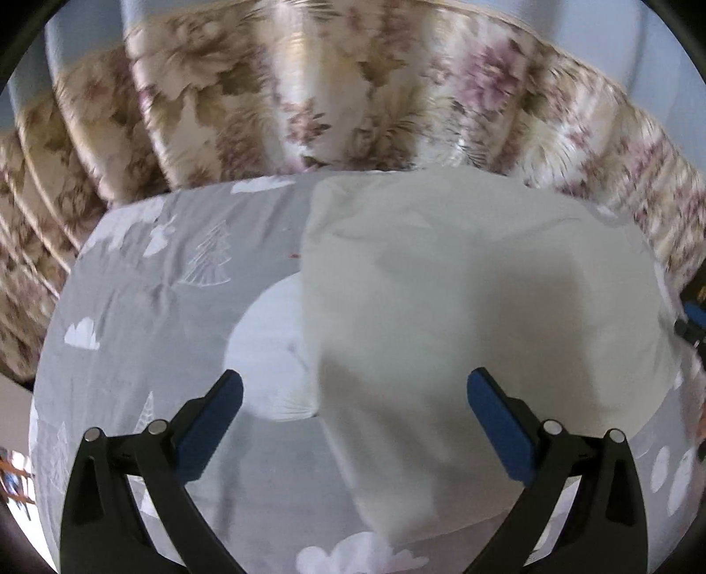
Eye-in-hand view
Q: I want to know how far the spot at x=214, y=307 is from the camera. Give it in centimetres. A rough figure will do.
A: 20 centimetres
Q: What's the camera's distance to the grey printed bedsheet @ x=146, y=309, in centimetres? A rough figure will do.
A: 20 centimetres
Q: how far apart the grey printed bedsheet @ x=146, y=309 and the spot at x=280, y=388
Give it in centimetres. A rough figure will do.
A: 15 centimetres
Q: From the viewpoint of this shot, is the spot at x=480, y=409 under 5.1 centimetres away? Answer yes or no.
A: no
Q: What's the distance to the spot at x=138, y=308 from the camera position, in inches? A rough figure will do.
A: 8 inches
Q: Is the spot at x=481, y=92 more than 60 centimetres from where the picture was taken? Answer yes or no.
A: no
